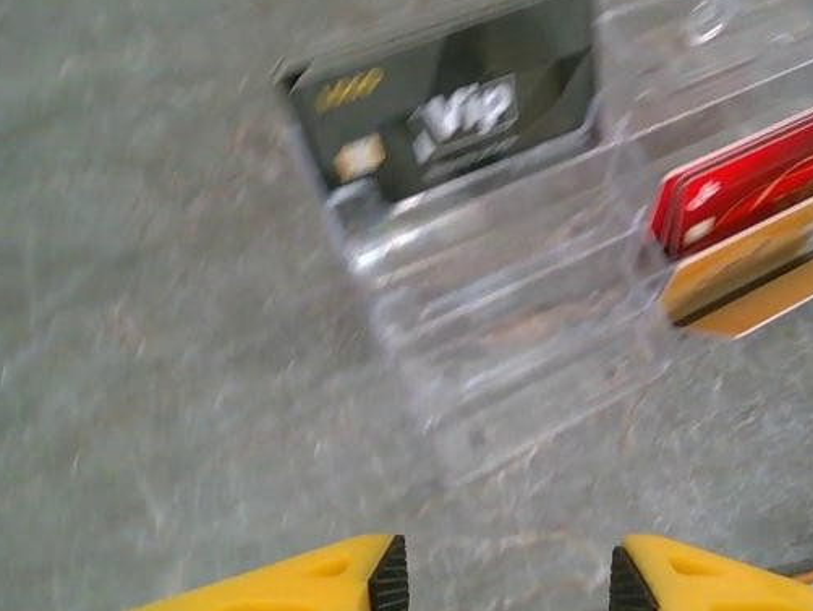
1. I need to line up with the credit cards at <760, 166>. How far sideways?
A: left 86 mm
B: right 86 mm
B
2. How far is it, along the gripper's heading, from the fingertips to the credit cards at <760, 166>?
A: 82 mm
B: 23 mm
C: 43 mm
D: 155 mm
D
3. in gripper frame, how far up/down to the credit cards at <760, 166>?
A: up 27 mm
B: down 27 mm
A
